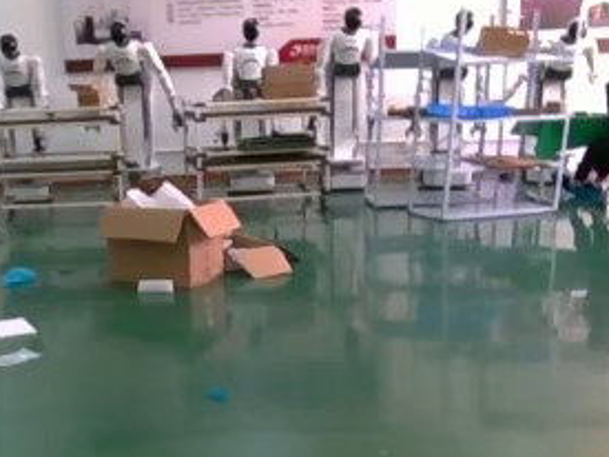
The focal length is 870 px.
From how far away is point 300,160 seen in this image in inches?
268.15

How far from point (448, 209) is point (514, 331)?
2.405m

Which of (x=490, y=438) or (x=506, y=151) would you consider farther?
(x=506, y=151)

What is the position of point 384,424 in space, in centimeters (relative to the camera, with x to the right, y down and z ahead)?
(27.4, 68.0, 302.3)

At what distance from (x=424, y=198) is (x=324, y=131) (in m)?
1.016

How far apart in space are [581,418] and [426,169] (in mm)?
4190

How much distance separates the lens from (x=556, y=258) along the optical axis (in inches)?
214.99

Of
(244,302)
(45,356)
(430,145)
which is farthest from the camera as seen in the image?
(430,145)

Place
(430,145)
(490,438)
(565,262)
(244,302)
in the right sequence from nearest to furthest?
(490,438)
(244,302)
(565,262)
(430,145)

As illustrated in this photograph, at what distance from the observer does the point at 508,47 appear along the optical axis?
6667 mm

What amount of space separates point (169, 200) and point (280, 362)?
1.182 meters

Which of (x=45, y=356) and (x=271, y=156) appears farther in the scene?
(x=271, y=156)

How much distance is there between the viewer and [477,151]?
6923mm

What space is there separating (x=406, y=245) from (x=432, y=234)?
0.368m

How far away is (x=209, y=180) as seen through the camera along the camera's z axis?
7.116m

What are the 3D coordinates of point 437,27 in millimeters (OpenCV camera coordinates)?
(1031, -1582, 7472)

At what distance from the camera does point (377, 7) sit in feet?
24.204

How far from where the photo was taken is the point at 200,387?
3307 mm

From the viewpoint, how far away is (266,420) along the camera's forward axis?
3.017 metres

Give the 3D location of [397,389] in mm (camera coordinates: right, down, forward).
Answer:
(351, 615, 3355)

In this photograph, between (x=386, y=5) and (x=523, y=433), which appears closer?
(x=523, y=433)

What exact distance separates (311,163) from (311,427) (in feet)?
13.212

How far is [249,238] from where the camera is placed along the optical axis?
17.257ft
